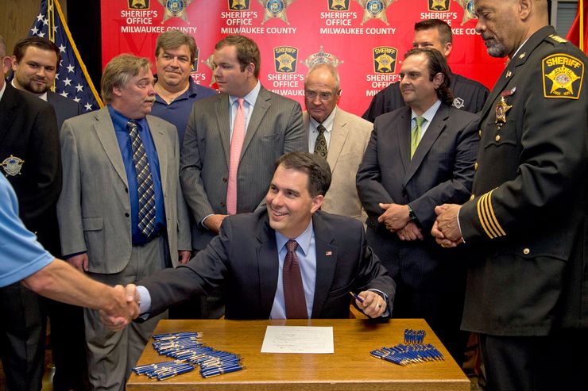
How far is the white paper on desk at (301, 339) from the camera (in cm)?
218.9
